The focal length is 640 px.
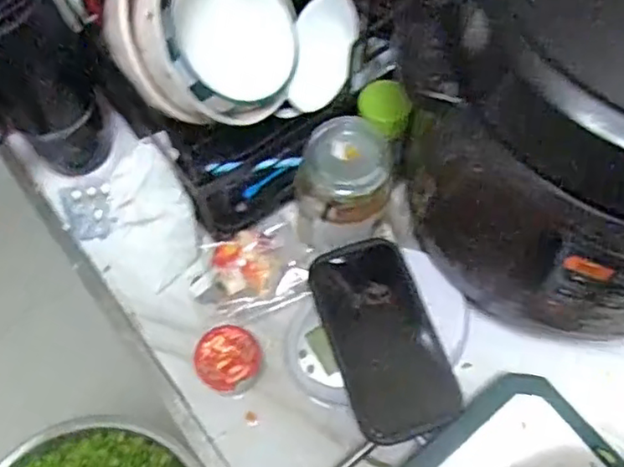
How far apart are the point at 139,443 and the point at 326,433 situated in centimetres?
29.2

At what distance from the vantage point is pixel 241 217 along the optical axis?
0.60 metres

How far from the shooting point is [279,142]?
623 millimetres

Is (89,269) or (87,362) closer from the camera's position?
(89,269)

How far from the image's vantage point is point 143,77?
1.619 ft

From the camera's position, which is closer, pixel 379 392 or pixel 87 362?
pixel 379 392

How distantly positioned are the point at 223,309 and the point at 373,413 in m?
0.15

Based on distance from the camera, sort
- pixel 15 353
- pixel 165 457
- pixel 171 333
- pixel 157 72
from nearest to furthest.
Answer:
pixel 157 72 < pixel 171 333 < pixel 165 457 < pixel 15 353

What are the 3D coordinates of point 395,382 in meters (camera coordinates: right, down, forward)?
(0.065, 0.116, 0.499)

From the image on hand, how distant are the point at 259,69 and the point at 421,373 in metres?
0.34

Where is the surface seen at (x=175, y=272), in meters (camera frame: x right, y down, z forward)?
(-0.120, 0.034, 0.563)

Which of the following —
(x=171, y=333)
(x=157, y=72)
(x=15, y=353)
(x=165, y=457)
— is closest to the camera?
(x=157, y=72)

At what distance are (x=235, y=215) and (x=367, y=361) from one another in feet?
0.61

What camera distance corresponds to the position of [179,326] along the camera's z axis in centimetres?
55.6

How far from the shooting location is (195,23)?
591mm

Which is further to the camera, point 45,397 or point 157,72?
point 45,397

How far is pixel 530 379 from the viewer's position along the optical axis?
0.51m

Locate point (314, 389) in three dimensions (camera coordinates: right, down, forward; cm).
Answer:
(0.2, 12.8, 52.7)

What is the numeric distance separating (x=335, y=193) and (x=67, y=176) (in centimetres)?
27.5

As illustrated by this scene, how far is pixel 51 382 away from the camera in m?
1.48

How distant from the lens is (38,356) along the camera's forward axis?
147.9cm

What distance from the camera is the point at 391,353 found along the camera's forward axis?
50.3 cm

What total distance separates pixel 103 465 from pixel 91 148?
0.34 m
